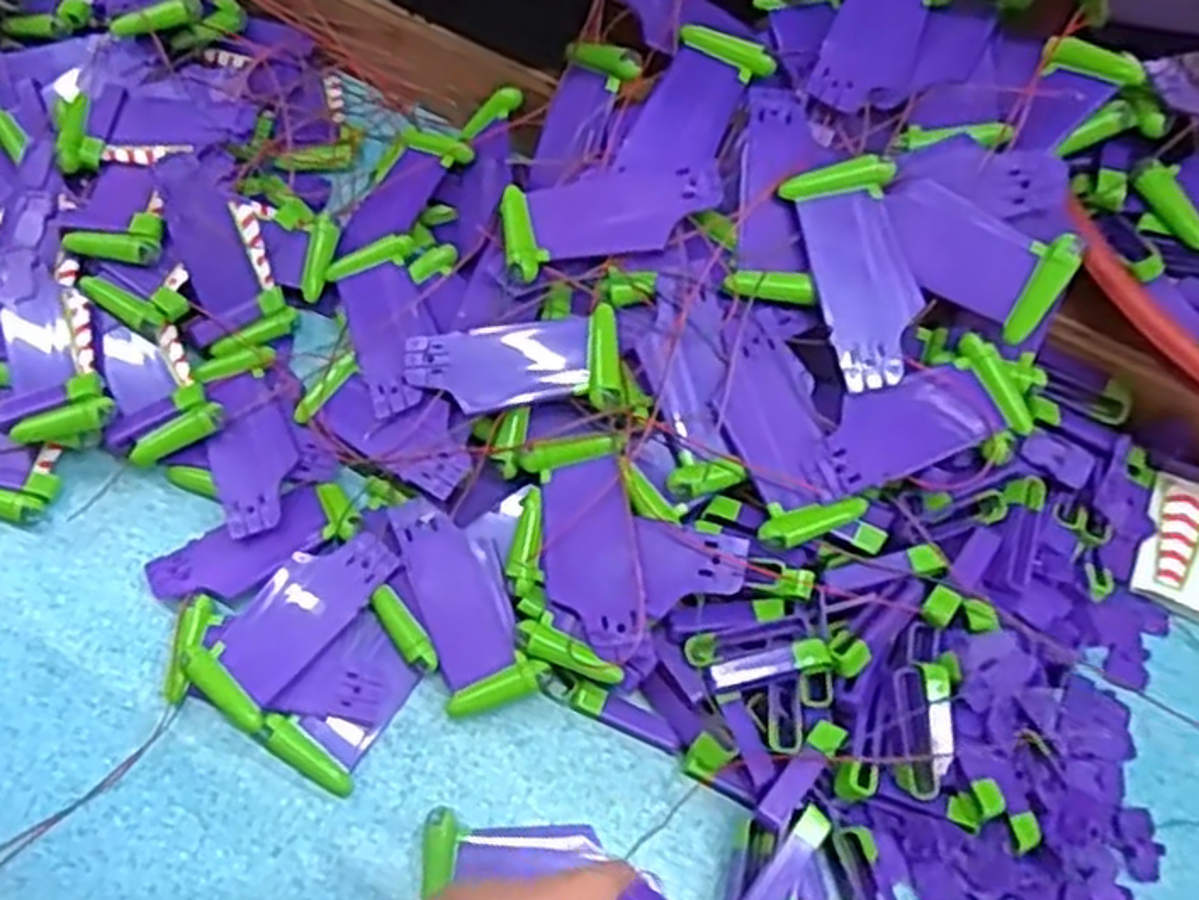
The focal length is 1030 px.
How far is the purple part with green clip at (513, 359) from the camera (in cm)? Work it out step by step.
Endpoints: (408, 382), (617, 344)
Actual size ≈ 8.8 cm
Apparent size = √((617 - 408)² + (382 - 344)²) = 212 px
Depth = focal length × actual size / apparent size = 1030 × 8.8 / 212 = 42.8 cm
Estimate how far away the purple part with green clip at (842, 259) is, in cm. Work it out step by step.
Endpoints: (831, 164), (895, 385)
Actual size ≈ 9.0 cm
Apparent size = √((895 - 831)² + (385 - 164)²) = 230 px
Depth = focal length × actual size / apparent size = 1030 × 9.0 / 230 = 40.3 cm
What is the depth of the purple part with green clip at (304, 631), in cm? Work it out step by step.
Endpoints: (374, 535), (232, 679)
Actual size ≈ 8.3 cm
Apparent size = √((374 - 232)² + (679 - 535)²) = 202 px
Depth = focal length × actual size / apparent size = 1030 × 8.3 / 202 = 42.3 cm
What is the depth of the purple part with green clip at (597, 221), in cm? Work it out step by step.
Endpoints: (501, 237), (722, 194)
Actual size ≈ 9.3 cm
Apparent size = √((722 - 501)² + (237 - 194)²) = 225 px
Depth = focal length × actual size / apparent size = 1030 × 9.3 / 225 = 42.6 cm
